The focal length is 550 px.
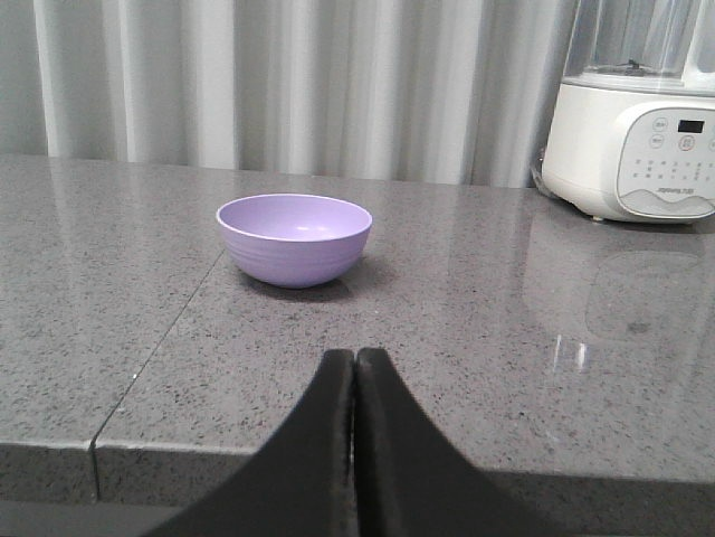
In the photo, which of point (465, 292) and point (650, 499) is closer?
point (650, 499)

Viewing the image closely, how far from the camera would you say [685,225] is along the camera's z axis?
29.33 inches

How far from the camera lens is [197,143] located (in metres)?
0.914

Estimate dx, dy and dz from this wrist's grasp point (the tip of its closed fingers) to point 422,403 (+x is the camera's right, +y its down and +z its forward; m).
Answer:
(0.039, 0.062, 0.217)

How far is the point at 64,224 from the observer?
0.597m

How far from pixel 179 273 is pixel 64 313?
0.103 metres

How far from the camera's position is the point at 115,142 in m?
0.923

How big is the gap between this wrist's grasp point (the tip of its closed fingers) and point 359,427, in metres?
0.023

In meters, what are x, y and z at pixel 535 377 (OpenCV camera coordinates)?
(0.119, 0.084, 0.374)

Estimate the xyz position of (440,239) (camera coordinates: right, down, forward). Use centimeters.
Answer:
(9.4, -1.3, 62.9)

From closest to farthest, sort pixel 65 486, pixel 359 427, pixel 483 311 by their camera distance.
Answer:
pixel 359 427
pixel 65 486
pixel 483 311

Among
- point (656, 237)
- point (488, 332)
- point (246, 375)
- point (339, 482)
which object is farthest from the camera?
point (656, 237)

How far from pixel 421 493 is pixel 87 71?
0.974 m

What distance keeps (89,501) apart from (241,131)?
2.214ft

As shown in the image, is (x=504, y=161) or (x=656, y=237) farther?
(x=504, y=161)

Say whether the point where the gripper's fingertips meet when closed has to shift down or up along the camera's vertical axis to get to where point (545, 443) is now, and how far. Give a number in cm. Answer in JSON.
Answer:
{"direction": "down", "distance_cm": 7.7}

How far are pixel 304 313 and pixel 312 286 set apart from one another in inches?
2.03

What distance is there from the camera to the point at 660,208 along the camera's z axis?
2.256 feet

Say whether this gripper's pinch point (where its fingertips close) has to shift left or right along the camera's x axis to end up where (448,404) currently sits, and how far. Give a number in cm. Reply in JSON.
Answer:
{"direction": "right", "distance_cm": 5.5}

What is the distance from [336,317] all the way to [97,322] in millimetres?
175

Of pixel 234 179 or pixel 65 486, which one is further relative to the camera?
pixel 234 179

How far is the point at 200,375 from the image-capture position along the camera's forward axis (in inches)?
13.78

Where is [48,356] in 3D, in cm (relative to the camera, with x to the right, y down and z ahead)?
(-19.9, 6.8, 36.1)

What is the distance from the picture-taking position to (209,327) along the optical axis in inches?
16.06

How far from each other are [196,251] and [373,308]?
0.202 metres

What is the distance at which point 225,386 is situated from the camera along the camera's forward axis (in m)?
0.342

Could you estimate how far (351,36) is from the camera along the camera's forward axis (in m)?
0.854
